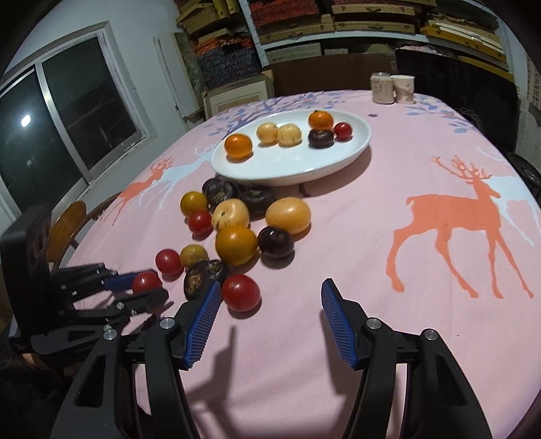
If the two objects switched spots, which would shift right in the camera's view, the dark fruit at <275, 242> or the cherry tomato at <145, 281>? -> the cherry tomato
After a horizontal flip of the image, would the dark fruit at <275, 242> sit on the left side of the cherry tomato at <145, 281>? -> yes
